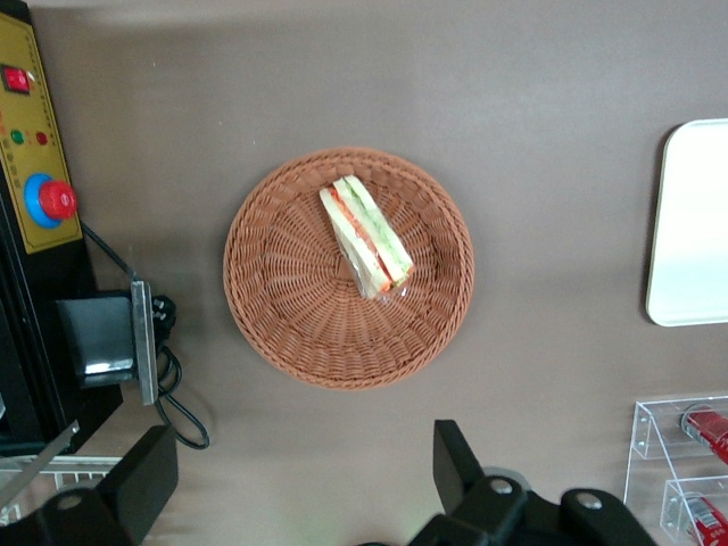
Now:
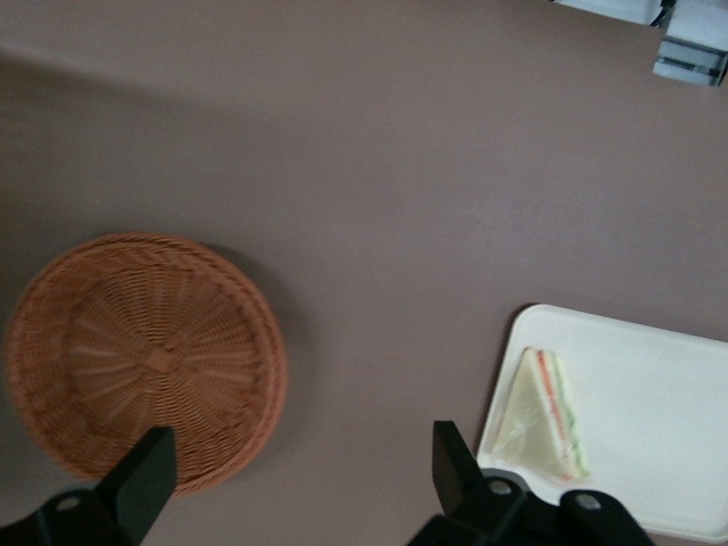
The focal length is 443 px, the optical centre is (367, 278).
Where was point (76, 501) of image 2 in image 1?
on the gripper
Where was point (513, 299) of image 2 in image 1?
[660, 126]
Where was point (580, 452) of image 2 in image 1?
out of view
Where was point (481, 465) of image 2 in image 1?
[654, 293]
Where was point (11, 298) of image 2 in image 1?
[206, 251]
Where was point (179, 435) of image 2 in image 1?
[380, 332]
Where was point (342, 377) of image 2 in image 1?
[510, 244]
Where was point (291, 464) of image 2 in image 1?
[480, 335]
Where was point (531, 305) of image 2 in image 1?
[680, 125]
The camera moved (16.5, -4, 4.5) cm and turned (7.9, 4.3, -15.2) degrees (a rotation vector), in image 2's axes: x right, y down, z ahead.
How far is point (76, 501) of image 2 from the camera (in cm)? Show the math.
Match in image 1: it moves with the camera, so can't triangulate
Depth by eye: about 10.1 cm
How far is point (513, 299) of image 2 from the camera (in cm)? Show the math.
Match in image 1: (660, 126)
Lens distortion: small
With the camera's turn undone = (660, 126) rotated by (-7.9, -4.3, 15.2) degrees = (628, 267)
Shift in x = 628 - 513 = 115 px
Pixels from centre = 628 - 367 = 261 px
Depth = (focal length * move right - pixels from centre * move ahead) / shift = (443 * 16.5 - 261 * 4.5) / 115 = (7309.5 - 1174.5) / 115 = 6135 / 115 = 53.3 cm
